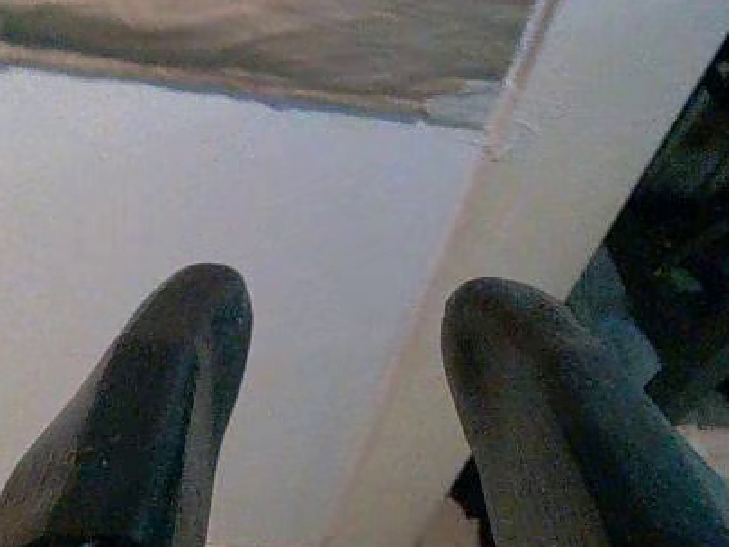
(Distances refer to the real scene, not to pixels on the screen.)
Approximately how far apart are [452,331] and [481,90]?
319 mm

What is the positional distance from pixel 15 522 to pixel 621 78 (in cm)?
40.1

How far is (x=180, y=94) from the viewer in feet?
1.29

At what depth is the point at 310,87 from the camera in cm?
39.1

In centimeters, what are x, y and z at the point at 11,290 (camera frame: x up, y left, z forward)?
(-1.3, 25.5, 50.6)

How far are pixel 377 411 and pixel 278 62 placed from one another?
355 millimetres

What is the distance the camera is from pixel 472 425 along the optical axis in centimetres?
10.1

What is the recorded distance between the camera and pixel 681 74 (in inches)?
15.89

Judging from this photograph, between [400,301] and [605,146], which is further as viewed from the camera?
[400,301]

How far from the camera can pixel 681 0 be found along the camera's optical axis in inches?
14.64

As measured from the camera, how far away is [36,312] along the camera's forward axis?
1.721 ft

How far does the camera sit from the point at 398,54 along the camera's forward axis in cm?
37.9

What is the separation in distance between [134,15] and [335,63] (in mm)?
105

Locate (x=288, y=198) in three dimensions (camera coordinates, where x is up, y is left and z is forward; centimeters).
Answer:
(4.7, 4.7, 45.3)

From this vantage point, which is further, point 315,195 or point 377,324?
point 377,324

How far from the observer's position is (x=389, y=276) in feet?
1.67

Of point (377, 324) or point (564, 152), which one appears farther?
point (377, 324)
